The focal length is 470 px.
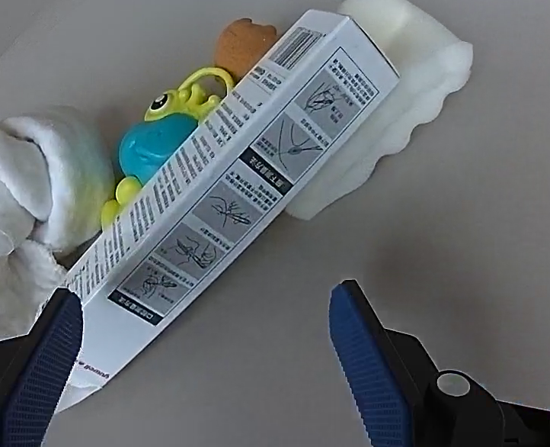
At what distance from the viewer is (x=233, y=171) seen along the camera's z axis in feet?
0.403

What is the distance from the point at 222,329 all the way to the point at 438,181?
0.088 m

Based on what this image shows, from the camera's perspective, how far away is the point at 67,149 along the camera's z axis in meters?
0.158

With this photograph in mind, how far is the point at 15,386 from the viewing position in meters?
0.074

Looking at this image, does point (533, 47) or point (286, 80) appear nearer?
point (286, 80)

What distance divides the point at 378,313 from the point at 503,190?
0.189 ft

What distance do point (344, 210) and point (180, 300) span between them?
0.063 m

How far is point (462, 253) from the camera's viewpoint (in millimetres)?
138

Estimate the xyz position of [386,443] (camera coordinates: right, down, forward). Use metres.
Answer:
(0.022, 0.041, 0.080)

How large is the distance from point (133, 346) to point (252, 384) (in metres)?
0.040

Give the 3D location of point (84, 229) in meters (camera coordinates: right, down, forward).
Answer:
(-0.076, 0.003, 0.179)

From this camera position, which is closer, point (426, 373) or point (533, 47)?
point (426, 373)

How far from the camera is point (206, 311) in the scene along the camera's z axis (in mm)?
160

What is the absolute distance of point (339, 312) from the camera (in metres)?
0.114

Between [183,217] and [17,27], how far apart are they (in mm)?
362

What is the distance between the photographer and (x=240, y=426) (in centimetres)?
13.5

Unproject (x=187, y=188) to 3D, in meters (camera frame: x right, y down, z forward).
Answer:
(-0.023, -0.009, 0.123)

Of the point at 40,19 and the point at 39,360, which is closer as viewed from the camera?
the point at 39,360

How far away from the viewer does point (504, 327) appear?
123 millimetres

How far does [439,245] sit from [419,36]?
6.9 centimetres

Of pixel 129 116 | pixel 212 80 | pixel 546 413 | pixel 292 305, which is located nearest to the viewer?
pixel 546 413

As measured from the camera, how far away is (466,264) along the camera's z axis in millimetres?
137

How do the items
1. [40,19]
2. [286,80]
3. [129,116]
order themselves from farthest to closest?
[40,19] > [129,116] > [286,80]
